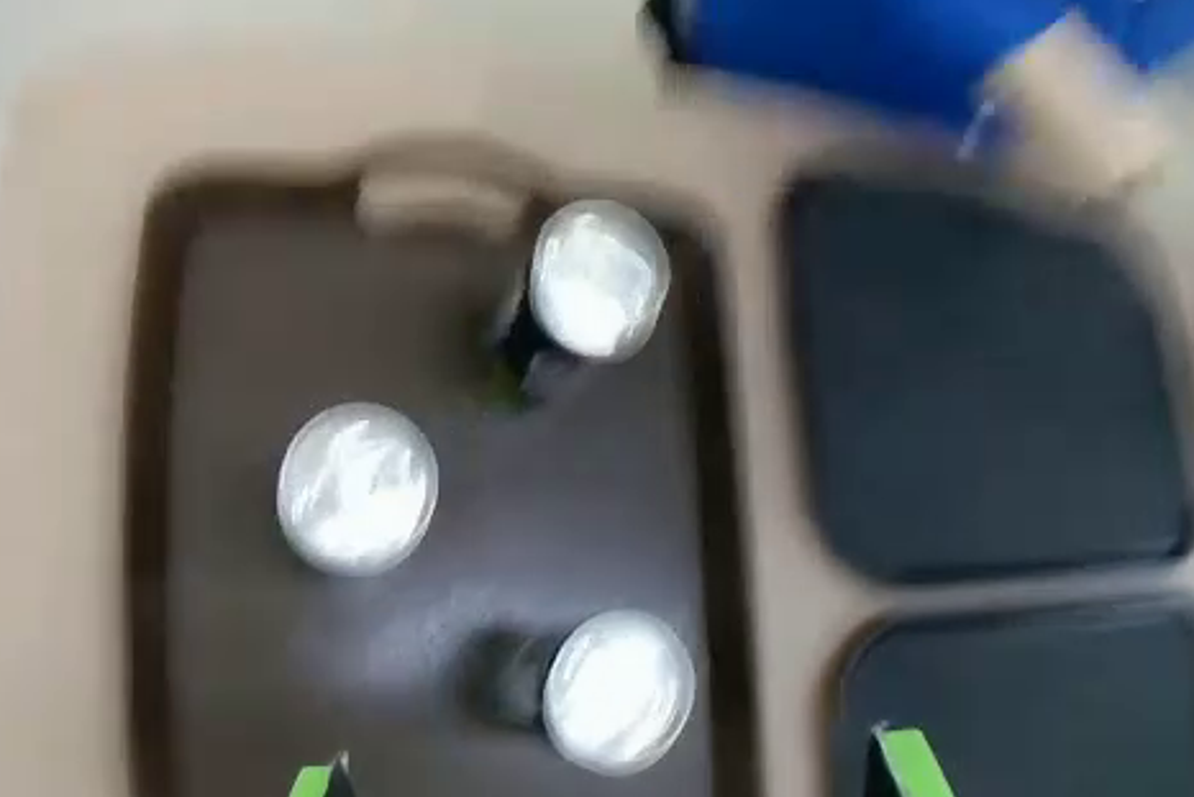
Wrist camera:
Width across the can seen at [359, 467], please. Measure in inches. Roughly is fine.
Roughly 2 in.
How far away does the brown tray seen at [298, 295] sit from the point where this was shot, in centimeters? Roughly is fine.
42 cm from the camera.
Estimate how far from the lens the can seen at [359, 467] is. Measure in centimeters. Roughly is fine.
30 cm, roughly.
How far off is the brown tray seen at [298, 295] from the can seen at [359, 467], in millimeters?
Approximately 159 mm.
